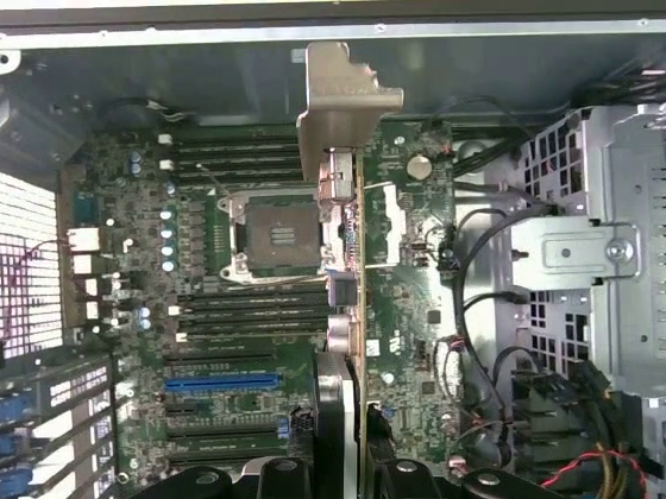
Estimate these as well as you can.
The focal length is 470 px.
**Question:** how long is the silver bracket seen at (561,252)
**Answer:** I make the silver bracket seen at (561,252) about 86 millimetres.

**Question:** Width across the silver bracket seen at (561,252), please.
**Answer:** Probably around 47 millimetres.

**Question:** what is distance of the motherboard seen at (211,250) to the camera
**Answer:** Estimated at 379 millimetres.

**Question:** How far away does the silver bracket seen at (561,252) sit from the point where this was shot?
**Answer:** Approximately 308 millimetres.

